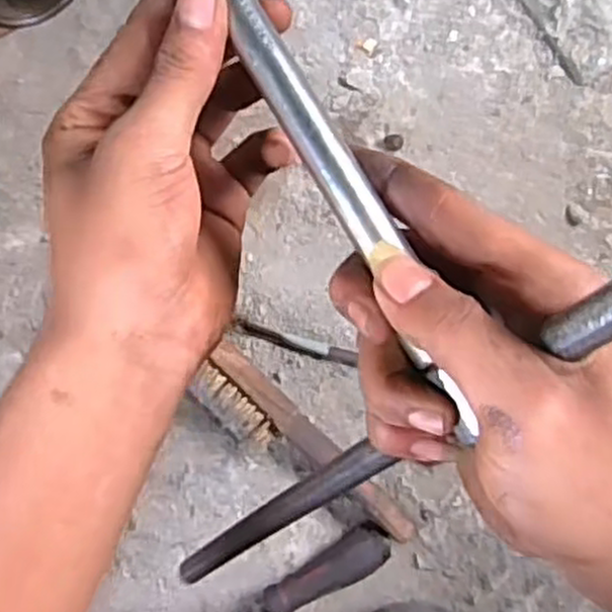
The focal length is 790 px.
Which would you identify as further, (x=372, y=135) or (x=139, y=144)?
(x=372, y=135)

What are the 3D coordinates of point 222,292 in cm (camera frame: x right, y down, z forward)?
(-3.1, -0.5, 29.3)

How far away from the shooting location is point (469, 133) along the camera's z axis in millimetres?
662

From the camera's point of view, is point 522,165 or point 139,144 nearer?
point 139,144

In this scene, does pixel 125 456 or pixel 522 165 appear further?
pixel 522 165

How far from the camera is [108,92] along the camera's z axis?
274 millimetres

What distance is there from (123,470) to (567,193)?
488 millimetres

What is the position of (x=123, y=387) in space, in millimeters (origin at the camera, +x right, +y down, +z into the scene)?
(-60, 27, 268)

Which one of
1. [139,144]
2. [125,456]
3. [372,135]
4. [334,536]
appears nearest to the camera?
[139,144]

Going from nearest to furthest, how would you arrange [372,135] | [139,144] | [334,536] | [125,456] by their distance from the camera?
1. [139,144]
2. [125,456]
3. [334,536]
4. [372,135]

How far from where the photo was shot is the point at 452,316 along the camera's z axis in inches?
8.60

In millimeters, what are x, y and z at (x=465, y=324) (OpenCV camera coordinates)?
(45, 5, 217)

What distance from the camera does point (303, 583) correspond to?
57.6 cm

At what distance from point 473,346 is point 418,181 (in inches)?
2.49

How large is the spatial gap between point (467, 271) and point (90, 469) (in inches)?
5.59

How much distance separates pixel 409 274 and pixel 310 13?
503 millimetres

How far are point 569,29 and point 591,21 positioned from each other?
0.065ft

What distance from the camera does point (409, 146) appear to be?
0.661 m

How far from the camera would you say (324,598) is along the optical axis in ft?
1.955

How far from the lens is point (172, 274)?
259 mm

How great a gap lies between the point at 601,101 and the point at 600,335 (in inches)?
20.52

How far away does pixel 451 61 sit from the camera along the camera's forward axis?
0.667 m

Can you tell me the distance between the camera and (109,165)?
251mm
